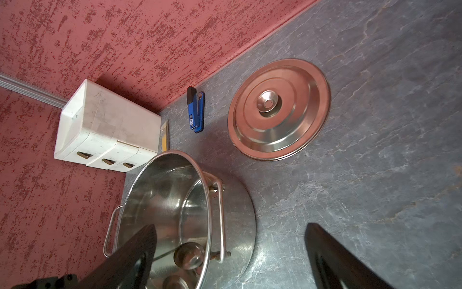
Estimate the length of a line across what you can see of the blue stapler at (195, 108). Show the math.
Real size ~ 14.8 cm
Edges: (195, 88), (195, 132)
Size in pixels = 132 - 88 = 44 px
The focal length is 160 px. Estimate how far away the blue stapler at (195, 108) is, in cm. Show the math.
Distance = focal length * real size / size in pixels = 160 * 14.8 / 44 = 53.8 cm
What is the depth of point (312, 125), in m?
0.34
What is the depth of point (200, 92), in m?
0.61
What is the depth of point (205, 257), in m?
0.21
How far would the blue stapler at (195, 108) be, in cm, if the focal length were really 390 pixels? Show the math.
Distance = focal length * real size / size in pixels = 390 * 14.8 / 44 = 131.2 cm
